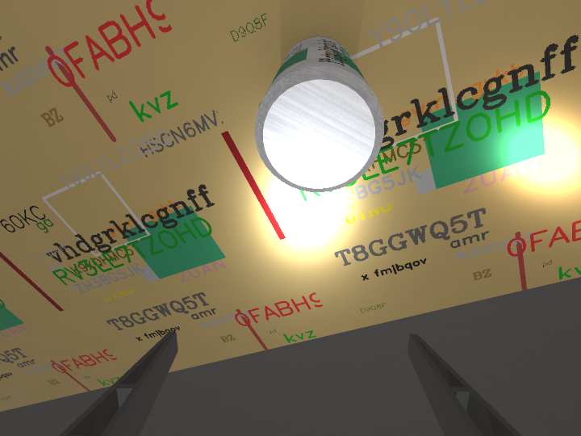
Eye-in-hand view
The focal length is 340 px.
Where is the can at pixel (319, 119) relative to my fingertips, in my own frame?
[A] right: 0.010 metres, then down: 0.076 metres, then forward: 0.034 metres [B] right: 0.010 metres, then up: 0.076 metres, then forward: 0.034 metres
[B]
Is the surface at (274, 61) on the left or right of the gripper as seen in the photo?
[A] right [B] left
[B]
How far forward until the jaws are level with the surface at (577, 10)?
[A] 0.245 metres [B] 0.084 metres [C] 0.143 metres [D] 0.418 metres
[C]
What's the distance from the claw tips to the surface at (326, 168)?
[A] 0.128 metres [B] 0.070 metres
[B]
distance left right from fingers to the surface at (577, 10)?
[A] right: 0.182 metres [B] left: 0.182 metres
[A]
